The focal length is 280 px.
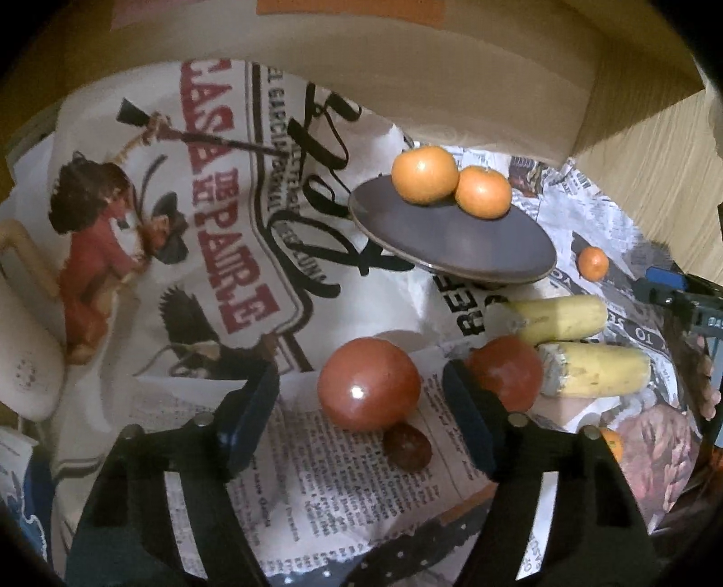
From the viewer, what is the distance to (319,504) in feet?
0.314

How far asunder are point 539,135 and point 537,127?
1.7cm

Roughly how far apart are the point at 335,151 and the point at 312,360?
0.194 meters

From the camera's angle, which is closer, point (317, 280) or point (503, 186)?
point (317, 280)

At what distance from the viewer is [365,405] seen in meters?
0.107

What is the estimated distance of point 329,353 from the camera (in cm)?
15.8

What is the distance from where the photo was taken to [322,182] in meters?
0.248

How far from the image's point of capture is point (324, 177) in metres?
0.249

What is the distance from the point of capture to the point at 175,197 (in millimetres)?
171

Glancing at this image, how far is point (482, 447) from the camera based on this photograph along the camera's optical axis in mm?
67

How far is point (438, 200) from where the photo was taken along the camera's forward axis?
263 mm

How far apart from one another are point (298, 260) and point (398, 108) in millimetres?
239

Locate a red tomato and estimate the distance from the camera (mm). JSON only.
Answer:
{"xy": [368, 384], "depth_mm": 110}

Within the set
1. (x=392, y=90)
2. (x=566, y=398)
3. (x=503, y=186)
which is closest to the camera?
(x=566, y=398)

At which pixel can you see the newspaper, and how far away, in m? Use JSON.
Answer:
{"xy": [316, 487], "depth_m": 0.102}

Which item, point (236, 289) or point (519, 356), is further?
point (236, 289)

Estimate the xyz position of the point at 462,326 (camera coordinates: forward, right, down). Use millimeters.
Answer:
(179, 68, 23)

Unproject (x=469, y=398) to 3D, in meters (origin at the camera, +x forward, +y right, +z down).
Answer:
(0.082, 0.036, 0.035)

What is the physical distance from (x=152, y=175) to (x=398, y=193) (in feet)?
0.732
